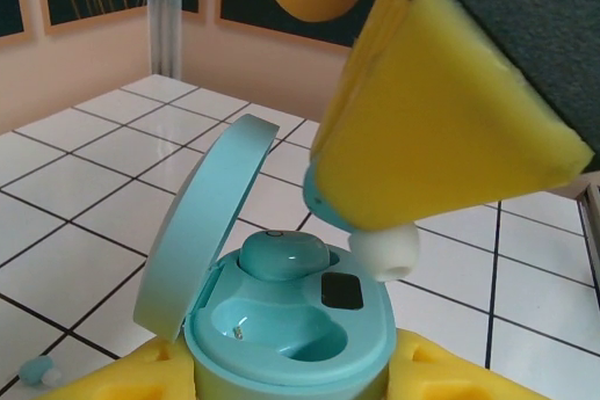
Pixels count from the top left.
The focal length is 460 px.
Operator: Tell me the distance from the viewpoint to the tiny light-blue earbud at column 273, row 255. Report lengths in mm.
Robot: approx. 97 mm
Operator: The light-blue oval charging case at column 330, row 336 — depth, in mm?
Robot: approx. 84 mm
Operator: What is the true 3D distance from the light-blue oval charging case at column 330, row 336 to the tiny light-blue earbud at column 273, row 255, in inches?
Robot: approx. 0.8 in
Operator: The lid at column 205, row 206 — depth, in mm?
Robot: approx. 71 mm
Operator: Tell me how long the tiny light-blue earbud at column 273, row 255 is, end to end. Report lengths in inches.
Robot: approx. 0.8 in
